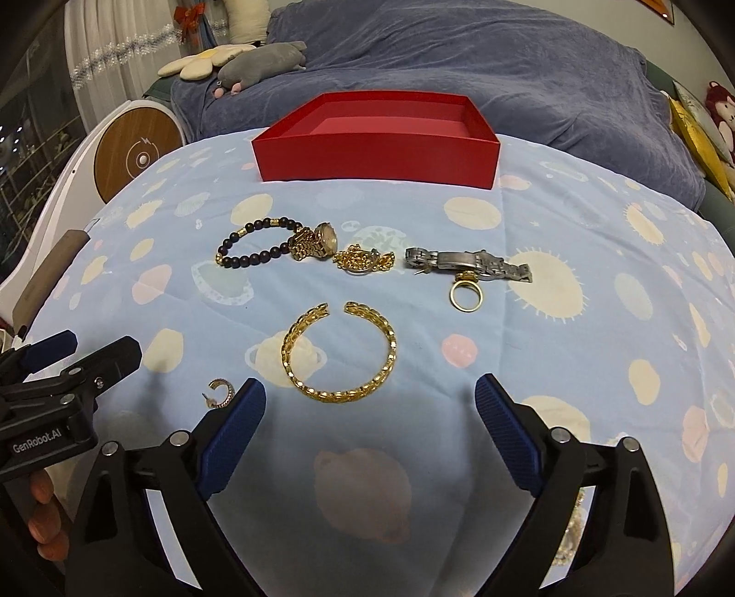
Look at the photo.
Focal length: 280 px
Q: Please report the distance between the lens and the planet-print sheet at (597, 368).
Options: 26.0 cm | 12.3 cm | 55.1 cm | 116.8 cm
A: 12.3 cm
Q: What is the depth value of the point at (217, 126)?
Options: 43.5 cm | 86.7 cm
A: 86.7 cm
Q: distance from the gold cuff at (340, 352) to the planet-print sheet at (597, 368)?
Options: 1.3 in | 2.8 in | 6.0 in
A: 6.0 in
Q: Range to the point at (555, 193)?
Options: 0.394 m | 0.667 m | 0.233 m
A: 0.233 m
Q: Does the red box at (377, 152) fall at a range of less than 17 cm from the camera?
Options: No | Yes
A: No
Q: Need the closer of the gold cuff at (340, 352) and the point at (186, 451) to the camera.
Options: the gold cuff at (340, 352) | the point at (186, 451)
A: the point at (186, 451)
